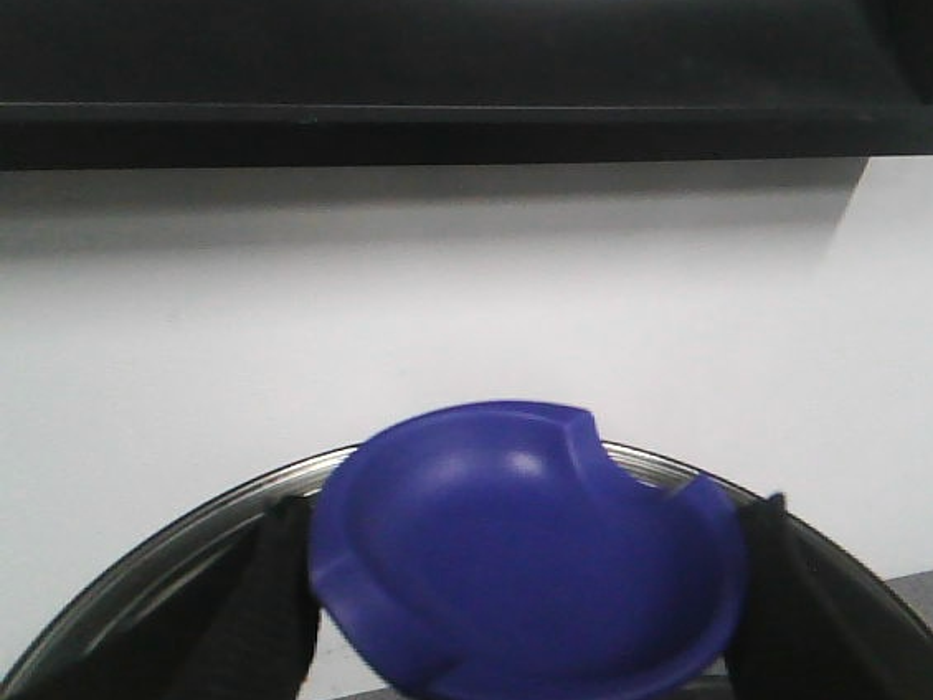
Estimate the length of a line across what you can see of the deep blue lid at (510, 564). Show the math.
True size ≈ 5.5 cm
Endpoints: (311, 564), (743, 564)
Size in pixels = 743 - 311 = 432 px
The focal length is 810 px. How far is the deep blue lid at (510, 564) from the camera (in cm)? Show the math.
Depth = focal length * true size / size in pixels = 810 * 5.5 / 432 = 10.3 cm
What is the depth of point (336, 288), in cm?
38.3
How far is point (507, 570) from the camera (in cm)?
11.5
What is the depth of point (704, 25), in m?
0.363
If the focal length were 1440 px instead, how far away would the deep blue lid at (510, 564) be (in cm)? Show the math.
Depth = focal length * true size / size in pixels = 1440 * 5.5 / 432 = 18.3 cm
